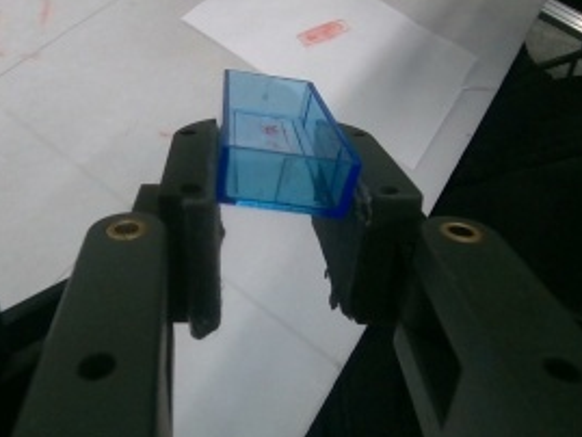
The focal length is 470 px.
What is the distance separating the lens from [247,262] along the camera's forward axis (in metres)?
0.195

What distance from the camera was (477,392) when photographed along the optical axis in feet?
0.205

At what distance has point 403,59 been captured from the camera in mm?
280

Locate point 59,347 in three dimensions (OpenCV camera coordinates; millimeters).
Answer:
(-28, 15, 53)

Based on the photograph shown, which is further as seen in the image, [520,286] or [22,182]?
[22,182]

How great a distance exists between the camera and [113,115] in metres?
0.208

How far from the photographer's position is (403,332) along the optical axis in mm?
90

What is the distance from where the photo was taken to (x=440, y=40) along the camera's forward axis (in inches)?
11.69

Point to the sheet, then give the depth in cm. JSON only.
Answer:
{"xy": [340, 57], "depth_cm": 26.7}

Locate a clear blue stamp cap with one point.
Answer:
[286,146]

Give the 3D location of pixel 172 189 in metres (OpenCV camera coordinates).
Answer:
(-0.022, -0.005, 0.085)

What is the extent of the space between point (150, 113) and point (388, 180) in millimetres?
153

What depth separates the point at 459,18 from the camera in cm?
31.2

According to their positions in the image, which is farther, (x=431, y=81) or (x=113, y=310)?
(x=431, y=81)

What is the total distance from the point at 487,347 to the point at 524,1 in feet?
1.165

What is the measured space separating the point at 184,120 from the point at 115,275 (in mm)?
165

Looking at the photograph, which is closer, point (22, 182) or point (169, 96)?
point (22, 182)

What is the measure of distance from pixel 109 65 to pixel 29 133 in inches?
2.11

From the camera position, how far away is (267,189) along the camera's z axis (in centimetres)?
9.6
